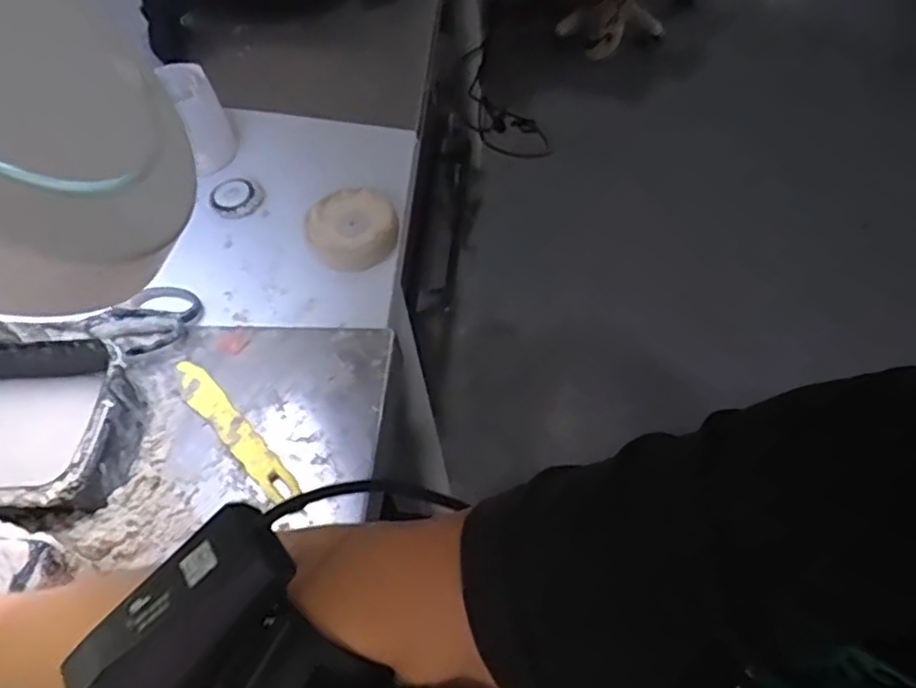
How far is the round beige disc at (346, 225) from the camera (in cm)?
63.3
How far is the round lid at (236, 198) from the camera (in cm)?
67.9
